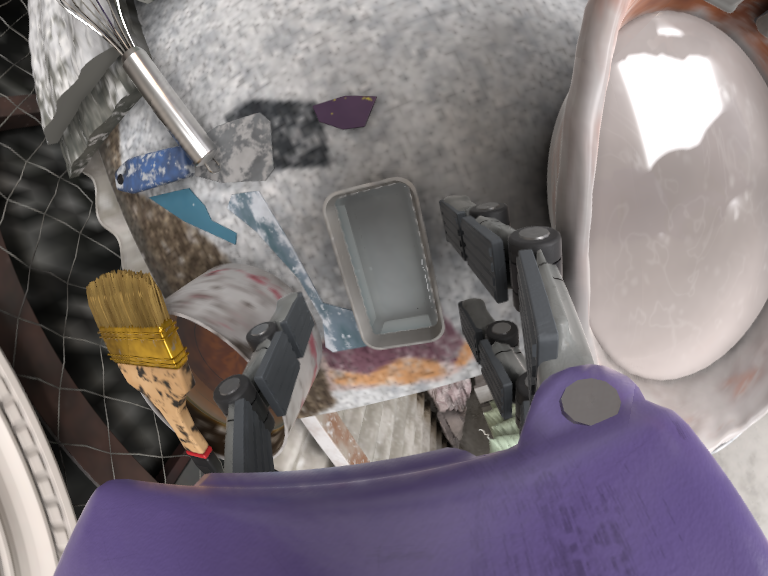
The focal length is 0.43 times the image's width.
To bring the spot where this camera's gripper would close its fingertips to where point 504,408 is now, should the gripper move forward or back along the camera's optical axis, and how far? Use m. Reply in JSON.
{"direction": "back", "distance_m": 0.034}

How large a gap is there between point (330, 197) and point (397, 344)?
0.328ft

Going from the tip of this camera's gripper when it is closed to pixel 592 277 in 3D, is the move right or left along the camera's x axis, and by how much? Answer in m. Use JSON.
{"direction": "right", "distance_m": 0.110}

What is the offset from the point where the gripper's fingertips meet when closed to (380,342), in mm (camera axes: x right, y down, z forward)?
(0, 27, 68)

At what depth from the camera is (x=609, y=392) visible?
0.031 m

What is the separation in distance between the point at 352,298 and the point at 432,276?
50 millimetres

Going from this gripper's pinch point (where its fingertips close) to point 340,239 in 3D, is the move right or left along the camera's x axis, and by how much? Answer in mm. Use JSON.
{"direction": "left", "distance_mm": 24}

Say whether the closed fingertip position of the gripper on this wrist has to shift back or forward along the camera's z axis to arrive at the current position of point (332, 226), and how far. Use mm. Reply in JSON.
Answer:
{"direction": "forward", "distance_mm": 39}

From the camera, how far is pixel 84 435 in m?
0.211

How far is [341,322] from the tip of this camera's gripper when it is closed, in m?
0.110

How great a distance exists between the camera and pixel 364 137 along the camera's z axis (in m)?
0.197

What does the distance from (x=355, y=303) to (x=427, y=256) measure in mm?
54

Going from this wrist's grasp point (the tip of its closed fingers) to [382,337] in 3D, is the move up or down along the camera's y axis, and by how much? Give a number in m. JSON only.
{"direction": "down", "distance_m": 0.025}

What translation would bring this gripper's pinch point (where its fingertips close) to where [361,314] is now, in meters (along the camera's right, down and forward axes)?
(-0.013, 0.008, 0.063)

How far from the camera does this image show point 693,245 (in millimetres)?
129

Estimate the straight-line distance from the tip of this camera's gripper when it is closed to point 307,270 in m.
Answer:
0.109

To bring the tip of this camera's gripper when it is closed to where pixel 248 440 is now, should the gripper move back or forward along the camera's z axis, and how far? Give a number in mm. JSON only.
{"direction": "back", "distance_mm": 68}

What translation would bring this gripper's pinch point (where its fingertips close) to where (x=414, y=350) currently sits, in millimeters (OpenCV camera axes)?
(26, 41, 109)

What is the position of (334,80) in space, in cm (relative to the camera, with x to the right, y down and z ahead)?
(-3.2, -13.5, 18.3)

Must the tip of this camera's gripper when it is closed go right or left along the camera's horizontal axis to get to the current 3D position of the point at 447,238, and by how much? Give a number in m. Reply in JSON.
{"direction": "right", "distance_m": 0.031}
